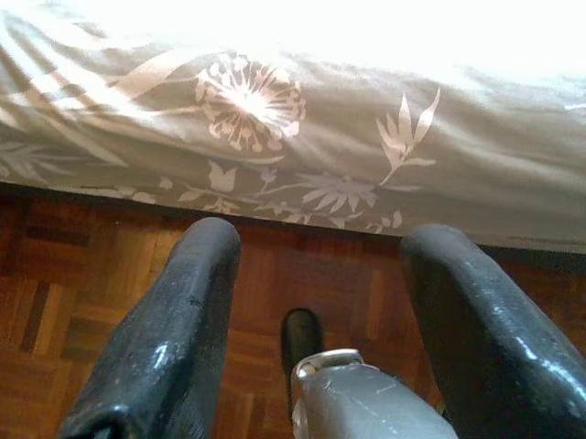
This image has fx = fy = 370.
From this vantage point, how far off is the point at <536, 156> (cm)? 28.5
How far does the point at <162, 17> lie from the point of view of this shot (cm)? 29.1
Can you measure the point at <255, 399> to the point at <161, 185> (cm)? 45.1
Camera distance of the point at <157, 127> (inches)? 12.0
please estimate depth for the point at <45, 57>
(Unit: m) 0.293
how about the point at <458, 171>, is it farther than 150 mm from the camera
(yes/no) Yes
